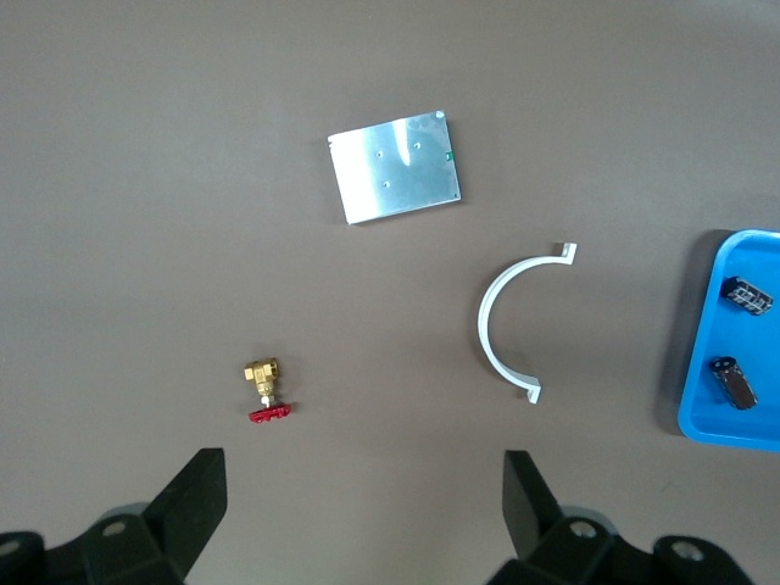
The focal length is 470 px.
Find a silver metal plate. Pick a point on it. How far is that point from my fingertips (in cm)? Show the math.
Where the fingertips would meet: at (364, 476), depth ≈ 16.4 cm
Silver metal plate: at (394, 167), depth ≈ 52.4 cm
Forward = object depth - fingertip depth = 52.4 - 16.4 = 36.0 cm
Right of the fingertips ≈ 1.1 cm
Down from the fingertips ≈ -20.7 cm
Straight-line distance = √(forward² + right² + down²) = √(36.0² + 1.1² + (-20.7)²) = 41.5 cm
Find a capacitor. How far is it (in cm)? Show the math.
Location: (724, 368)
Edge pixels: (718, 358), (751, 408)
Size in the image = √((751 - 718)² + (408 - 358)²) = 60 px
Physical size ≈ 7.2 cm
Depth = focal length × physical size / size in the image = 470 × 7.2 / 60 = 56.4 cm
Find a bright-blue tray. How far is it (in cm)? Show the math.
Location: (729, 332)
Edge pixels: (728, 237), (728, 445)
Size in the image = 445 - 237 = 208 px
Physical size ≈ 25.8 cm
Depth = focal length × physical size / size in the image = 470 × 25.8 / 208 = 58.3 cm
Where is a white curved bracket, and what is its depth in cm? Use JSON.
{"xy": [529, 383], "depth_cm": 57.6}
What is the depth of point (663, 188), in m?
0.56
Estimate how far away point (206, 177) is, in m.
0.56
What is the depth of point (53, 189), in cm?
56.9
